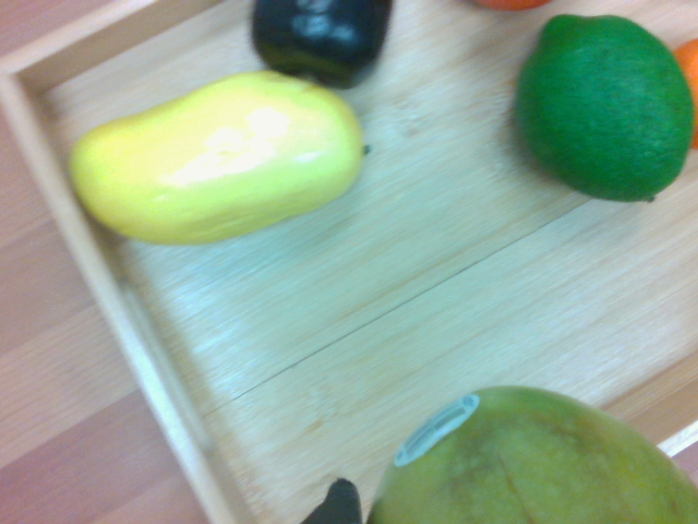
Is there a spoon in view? No, no spoon.
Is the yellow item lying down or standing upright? The yellow item is lying on its side.
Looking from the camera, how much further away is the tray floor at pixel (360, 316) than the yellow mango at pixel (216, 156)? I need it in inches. Close to 2.1 inches.
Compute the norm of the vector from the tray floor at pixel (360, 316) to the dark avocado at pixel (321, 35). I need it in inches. Just about 4.8 inches.
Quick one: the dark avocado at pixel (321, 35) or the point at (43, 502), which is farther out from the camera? The point at (43, 502) is further.
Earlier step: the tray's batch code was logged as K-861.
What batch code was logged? The logged batch code was K-861.
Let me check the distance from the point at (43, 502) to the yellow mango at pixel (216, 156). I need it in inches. 6.8 inches
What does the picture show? A wooden tray holds several fruit-like items in yellow, green, dark and orange colours, with a large green one close to the camera at the bottom.
